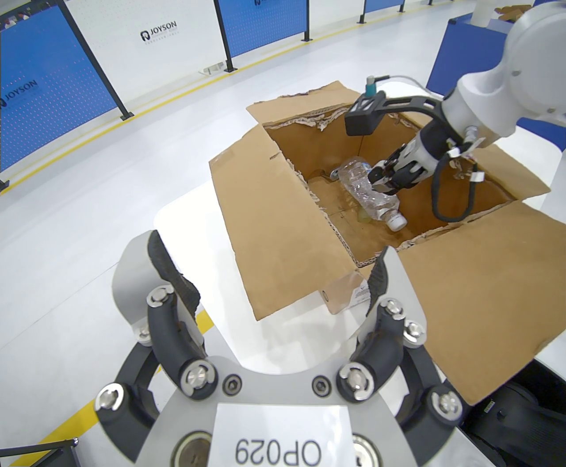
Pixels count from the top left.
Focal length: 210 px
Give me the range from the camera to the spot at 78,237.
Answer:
131.7 centimeters.
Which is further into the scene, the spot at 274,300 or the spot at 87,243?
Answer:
The spot at 87,243.
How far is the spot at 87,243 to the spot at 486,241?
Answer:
176.4 centimeters.
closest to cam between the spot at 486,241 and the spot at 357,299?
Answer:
The spot at 486,241.
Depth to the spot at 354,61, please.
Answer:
245.4 centimeters.
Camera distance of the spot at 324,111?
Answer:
39.6 centimeters.
